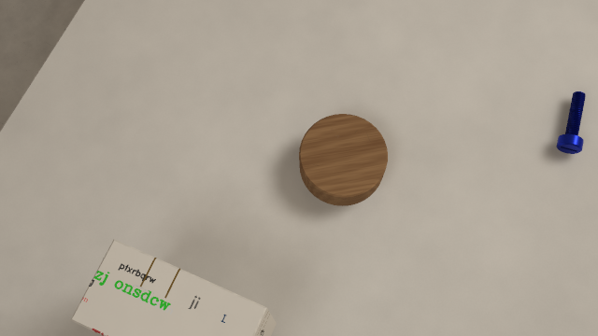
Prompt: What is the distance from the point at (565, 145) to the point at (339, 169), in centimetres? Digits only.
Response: 14.4

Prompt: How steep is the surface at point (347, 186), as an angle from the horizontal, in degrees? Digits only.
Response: 0

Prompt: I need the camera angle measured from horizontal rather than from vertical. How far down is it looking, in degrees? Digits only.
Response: 72

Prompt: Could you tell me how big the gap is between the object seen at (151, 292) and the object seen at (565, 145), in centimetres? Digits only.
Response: 20.8

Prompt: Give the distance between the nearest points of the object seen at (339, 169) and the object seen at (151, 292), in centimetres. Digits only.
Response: 8.0

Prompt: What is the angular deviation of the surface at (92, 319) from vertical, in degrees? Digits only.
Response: 90

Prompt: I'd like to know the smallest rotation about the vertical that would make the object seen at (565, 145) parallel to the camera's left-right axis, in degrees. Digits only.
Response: 73

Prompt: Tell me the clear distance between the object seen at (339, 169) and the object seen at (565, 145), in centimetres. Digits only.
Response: 11.0

